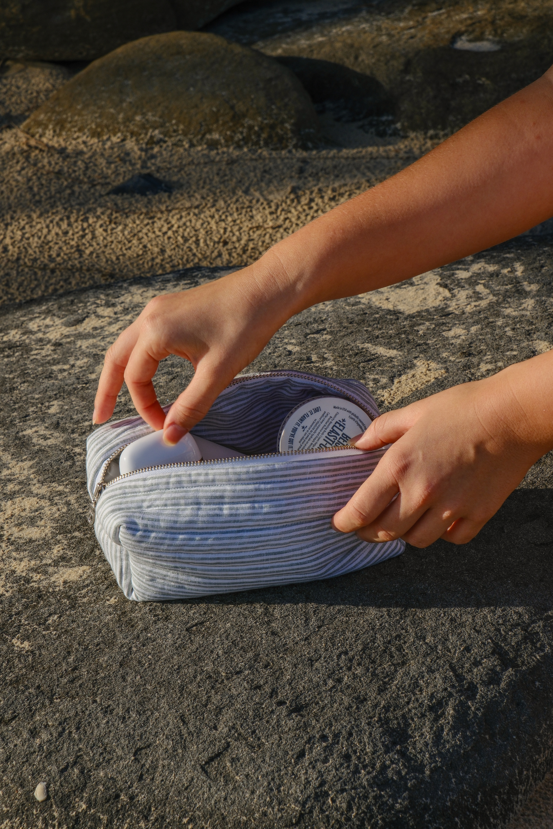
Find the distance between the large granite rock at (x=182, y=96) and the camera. 62 inches.
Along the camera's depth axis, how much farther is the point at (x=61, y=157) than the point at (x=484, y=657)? 35 inches.
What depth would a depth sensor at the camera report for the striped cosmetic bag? 26 inches.
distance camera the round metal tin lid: 28 inches.
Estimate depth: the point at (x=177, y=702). 25 inches.
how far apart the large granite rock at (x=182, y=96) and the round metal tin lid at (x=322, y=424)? 40 inches.
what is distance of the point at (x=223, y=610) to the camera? 27 inches.
